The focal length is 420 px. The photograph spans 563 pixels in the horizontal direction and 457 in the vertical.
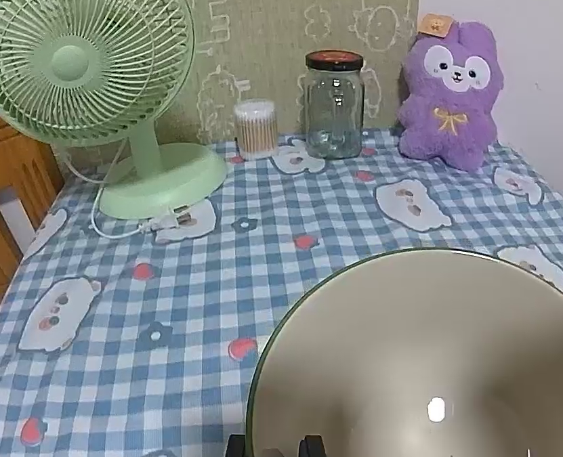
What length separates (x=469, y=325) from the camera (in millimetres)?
143

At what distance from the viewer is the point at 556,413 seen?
0.118 m

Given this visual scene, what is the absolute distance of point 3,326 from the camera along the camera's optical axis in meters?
0.343

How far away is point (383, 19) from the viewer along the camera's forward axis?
535mm

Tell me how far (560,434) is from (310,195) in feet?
1.286

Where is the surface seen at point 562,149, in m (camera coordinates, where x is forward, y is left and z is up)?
(0.666, -0.530, 0.190)

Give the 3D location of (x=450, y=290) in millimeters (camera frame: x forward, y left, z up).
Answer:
(144, -62, -20)

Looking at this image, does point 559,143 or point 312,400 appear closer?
point 312,400

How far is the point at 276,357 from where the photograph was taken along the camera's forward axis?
11.9 centimetres

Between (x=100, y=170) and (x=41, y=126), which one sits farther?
(x=100, y=170)

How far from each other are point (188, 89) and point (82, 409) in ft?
1.488

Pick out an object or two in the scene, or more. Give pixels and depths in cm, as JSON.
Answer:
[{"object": "jar", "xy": [332, 105], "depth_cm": 50.1}, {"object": "swab tub", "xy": [255, 125], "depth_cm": 53.5}, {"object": "checked tabletop", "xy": [131, 339], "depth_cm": 32.1}, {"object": "green fan", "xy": [85, 61], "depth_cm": 31.8}, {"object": "bowl", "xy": [436, 407], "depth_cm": 14.6}, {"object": "purple plush", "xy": [450, 99], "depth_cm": 50.1}]

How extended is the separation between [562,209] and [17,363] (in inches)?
24.94

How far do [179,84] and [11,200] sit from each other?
422 millimetres

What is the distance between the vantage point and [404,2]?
520mm

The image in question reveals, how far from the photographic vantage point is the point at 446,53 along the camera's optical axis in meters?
0.501

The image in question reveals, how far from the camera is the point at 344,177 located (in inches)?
20.23

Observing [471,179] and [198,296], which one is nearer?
[198,296]
